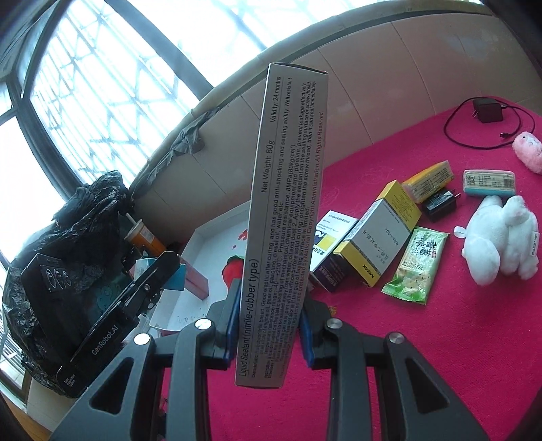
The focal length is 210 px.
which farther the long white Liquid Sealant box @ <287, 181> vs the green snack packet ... the green snack packet
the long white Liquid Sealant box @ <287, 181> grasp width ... 27 mm
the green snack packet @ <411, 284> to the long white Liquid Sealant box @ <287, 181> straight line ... 177 mm
